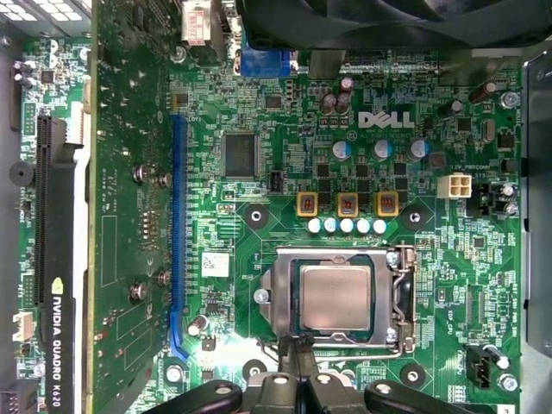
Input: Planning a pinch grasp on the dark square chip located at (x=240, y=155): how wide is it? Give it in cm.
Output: 1.5 centimeters
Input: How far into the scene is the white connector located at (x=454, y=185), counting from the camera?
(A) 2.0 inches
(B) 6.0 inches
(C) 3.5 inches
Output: B
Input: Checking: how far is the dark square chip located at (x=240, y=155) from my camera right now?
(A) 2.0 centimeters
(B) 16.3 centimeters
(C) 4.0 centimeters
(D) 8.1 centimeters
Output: B
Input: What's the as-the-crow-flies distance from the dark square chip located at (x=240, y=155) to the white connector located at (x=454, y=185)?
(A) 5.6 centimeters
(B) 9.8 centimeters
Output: B
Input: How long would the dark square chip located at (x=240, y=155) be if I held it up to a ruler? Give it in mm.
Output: 21 millimeters
